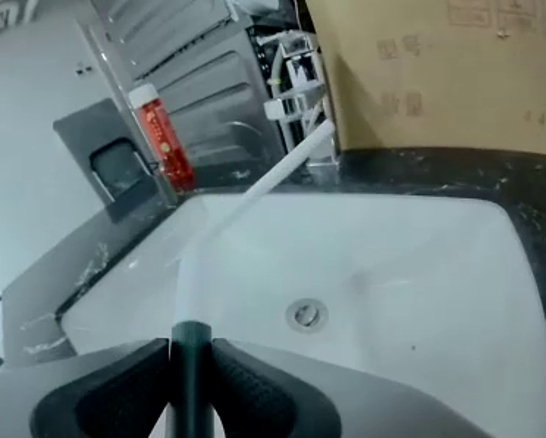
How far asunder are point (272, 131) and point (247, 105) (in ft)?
0.348

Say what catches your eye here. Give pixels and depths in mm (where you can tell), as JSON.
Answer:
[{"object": "white blade", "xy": [282, 172]}, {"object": "dark handle", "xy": [188, 366], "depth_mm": 86}]

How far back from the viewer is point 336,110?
33.6 centimetres

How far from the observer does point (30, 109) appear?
39.19 inches

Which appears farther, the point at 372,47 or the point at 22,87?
the point at 22,87

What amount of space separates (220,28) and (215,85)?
0.545ft

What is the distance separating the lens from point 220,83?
1.950ft

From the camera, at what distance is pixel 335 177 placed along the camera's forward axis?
0.991ft

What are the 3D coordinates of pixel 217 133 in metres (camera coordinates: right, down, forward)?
(-0.173, -0.292, 0.710)

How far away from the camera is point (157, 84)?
64.8 centimetres

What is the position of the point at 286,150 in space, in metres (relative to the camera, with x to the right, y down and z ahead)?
(0.046, -0.203, 0.673)

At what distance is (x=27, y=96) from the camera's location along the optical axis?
0.956m

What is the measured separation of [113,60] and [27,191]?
5.151ft

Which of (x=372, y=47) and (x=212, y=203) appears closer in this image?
(x=372, y=47)

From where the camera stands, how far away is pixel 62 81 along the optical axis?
1.208 meters

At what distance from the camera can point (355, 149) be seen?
1.164 ft

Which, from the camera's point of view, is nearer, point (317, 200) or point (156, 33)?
point (317, 200)

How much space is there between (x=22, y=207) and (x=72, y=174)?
1.699 ft
